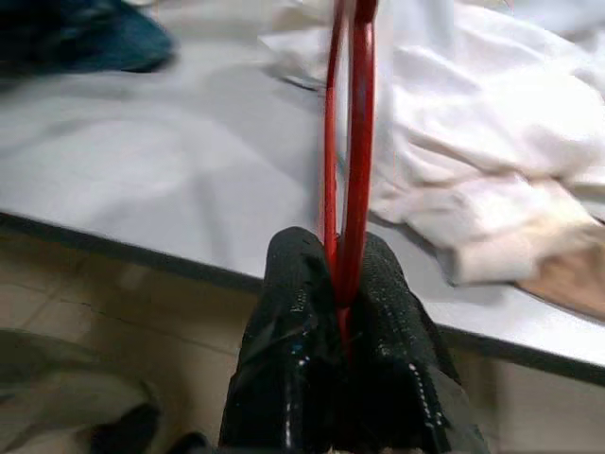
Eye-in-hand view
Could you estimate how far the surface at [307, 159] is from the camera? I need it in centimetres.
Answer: Maybe 25.9cm.
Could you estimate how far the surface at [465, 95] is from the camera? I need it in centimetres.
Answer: Maybe 22.1cm.
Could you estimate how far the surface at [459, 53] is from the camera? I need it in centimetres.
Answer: Maybe 23.4cm.
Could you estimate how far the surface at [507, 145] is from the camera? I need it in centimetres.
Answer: Maybe 19.8cm.
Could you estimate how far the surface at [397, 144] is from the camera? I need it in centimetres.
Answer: Maybe 21.3cm.
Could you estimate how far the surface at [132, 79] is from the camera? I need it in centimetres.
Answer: Maybe 32.5cm.
